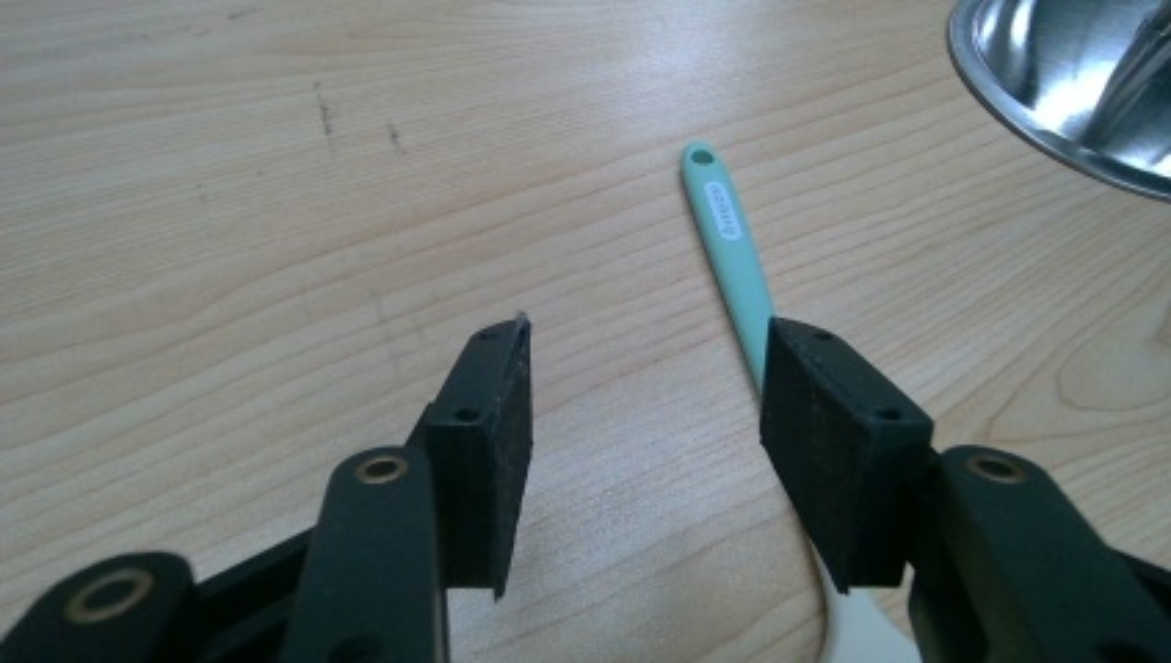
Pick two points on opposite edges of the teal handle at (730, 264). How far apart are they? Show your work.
True span ≈ 1.4 cm
Edge pixels: (713, 271), (757, 255)
Apparent span = √((757 - 713)² + (271 - 255)²) = 47 px
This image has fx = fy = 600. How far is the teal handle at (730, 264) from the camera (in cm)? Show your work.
Depth = focal length × true span / apparent span = 600 × 1.4 / 47 = 17.9 cm
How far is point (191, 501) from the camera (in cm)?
14.3
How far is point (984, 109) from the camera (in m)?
0.23
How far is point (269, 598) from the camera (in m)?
0.06
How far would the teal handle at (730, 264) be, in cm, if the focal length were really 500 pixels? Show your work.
Depth = focal length × true span / apparent span = 500 × 1.4 / 47 = 14.9 cm
